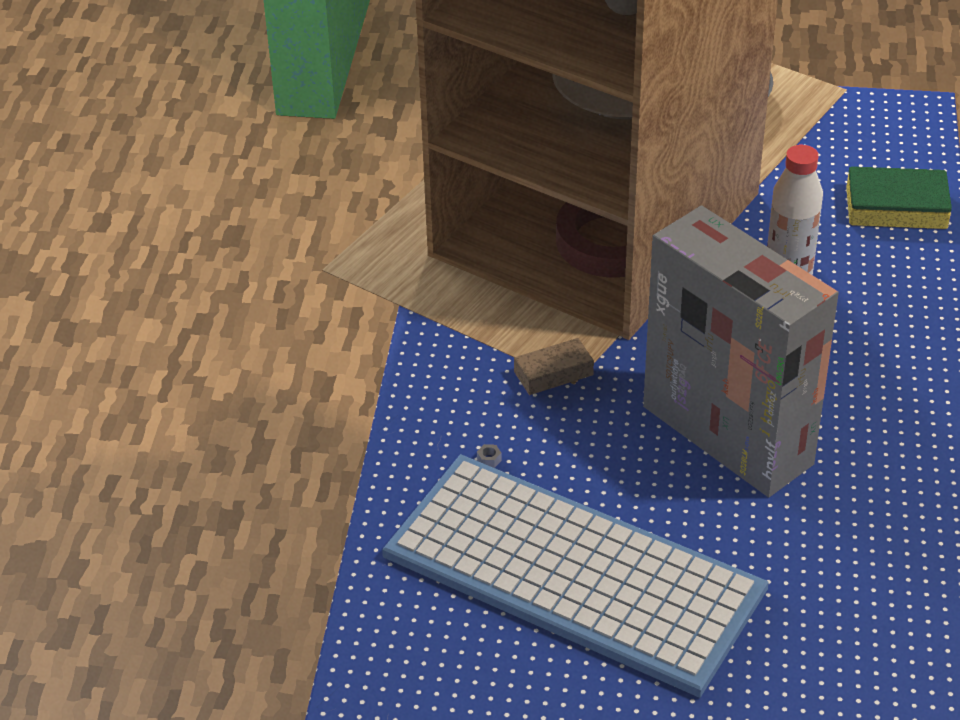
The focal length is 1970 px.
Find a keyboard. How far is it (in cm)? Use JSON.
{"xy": [579, 573], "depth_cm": 165.7}
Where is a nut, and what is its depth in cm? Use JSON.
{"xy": [489, 451], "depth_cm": 177.6}
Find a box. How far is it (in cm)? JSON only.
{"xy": [737, 348], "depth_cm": 166.4}
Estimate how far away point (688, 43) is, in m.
1.737
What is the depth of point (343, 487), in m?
3.034
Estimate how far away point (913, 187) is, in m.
2.005
